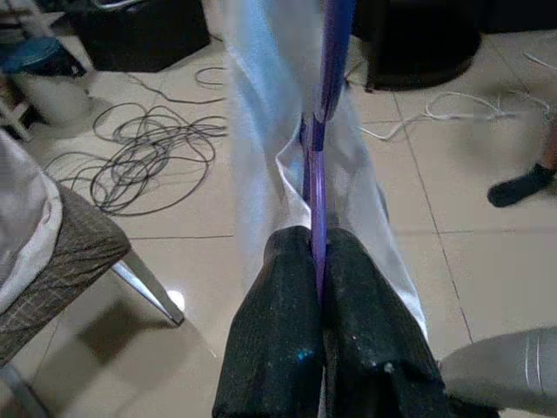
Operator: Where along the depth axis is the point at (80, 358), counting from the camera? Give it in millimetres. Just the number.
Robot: 903
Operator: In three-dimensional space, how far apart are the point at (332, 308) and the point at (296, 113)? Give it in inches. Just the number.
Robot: 3
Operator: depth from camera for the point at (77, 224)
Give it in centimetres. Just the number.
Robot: 64
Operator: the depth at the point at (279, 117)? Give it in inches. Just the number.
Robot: 5
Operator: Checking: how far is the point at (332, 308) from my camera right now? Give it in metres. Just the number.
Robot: 0.07
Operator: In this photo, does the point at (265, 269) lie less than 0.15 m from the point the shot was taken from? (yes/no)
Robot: yes
